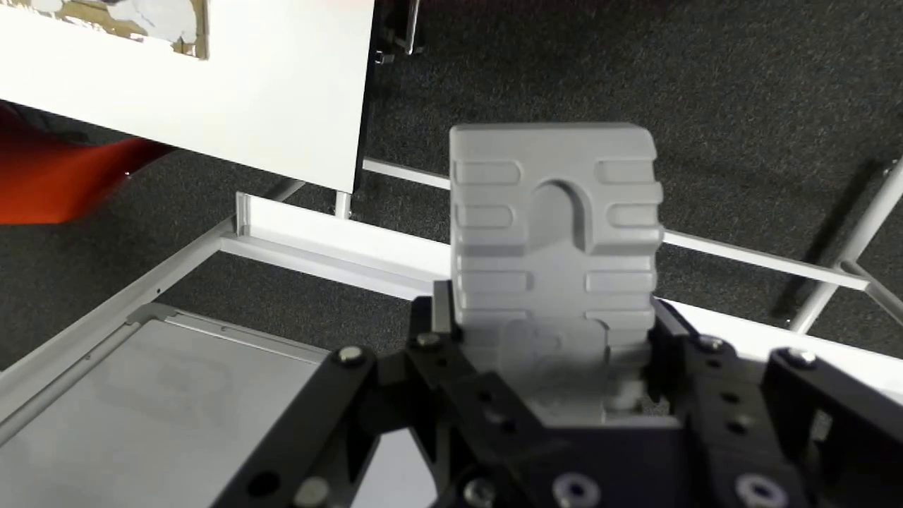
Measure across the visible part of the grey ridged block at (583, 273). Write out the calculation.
True size ≈ 5.4 cm
Edges: (452, 275), (655, 273)
Size in pixels = √((655 − 452)² + (275 − 273)²) = 203 px
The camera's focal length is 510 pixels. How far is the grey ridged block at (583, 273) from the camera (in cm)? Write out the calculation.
Depth = focal length × true size / size in pixels = 510 × 5.4 / 203 = 13.6 cm
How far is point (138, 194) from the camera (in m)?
1.756
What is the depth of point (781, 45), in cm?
116.9
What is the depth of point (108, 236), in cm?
187.1
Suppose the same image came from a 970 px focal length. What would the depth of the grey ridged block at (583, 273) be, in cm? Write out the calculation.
Depth = focal length × true size / size in pixels = 970 × 5.4 / 203 = 25.8 cm
